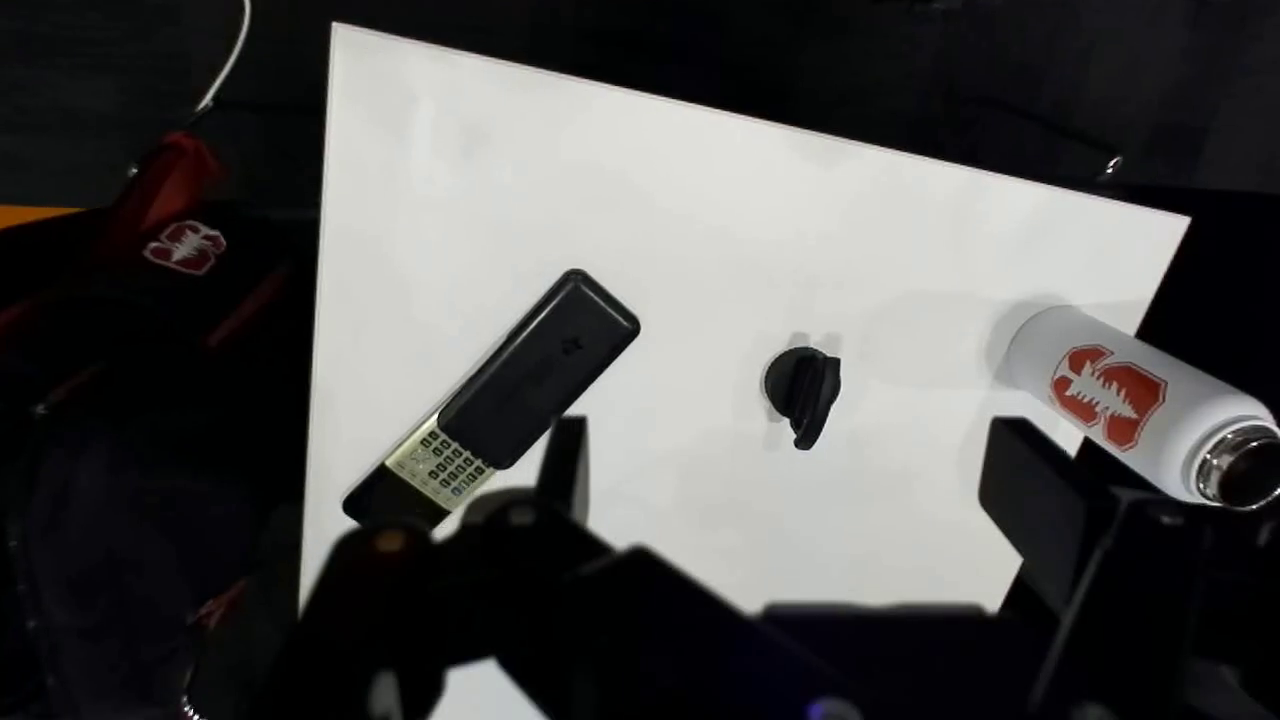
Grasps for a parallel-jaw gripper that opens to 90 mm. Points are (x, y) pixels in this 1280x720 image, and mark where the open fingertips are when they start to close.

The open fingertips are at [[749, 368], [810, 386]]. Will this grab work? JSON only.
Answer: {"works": false, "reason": "finger_hits_object"}

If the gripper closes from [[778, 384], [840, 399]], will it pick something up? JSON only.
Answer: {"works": true}

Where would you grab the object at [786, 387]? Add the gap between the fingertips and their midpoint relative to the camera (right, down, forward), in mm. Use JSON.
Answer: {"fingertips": [[769, 413], [831, 421]], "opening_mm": 61, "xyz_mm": [142, 50, 673]}

